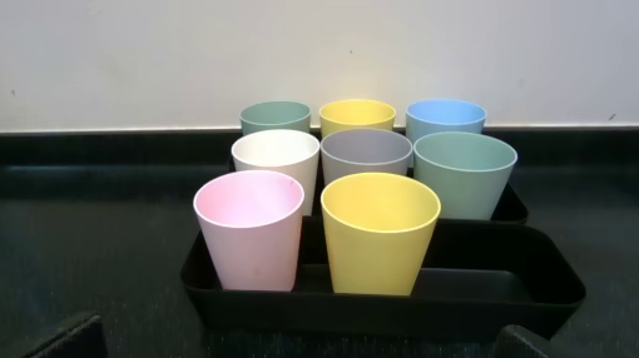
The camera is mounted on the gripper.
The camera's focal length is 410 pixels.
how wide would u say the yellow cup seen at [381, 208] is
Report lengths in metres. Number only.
0.062
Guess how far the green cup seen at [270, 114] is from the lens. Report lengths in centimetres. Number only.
45.7
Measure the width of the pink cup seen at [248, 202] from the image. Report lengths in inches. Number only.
2.5
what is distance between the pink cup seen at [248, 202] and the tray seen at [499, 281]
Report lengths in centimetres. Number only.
20.2
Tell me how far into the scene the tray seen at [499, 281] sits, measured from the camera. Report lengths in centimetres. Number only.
31.2
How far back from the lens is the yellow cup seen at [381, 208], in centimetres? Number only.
29.3
